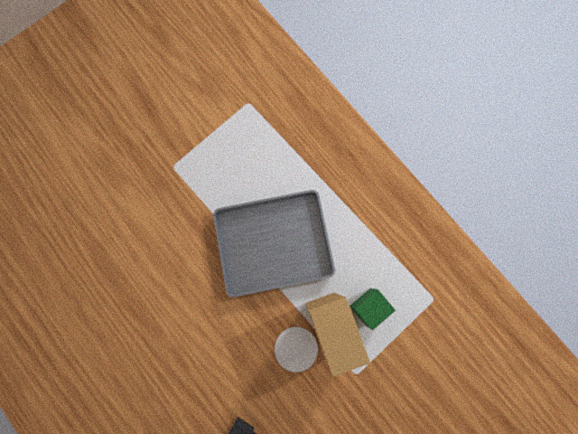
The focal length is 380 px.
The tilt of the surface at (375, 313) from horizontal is 0 degrees.
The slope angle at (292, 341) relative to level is 0 degrees.
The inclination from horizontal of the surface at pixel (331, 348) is 0 degrees.
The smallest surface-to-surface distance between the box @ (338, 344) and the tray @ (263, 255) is 3.2 cm.
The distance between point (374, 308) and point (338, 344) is 14.3 cm.
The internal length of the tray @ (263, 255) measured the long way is 21.5 cm.
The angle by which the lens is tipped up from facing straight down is 9 degrees.
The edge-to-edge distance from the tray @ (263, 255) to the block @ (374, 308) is 7.0 cm.
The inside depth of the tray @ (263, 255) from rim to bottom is 2.8 cm.
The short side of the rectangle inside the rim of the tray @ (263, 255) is 17.5 cm.
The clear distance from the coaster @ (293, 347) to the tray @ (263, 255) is 8.4 cm.
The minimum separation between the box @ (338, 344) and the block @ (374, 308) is 2.0 cm.
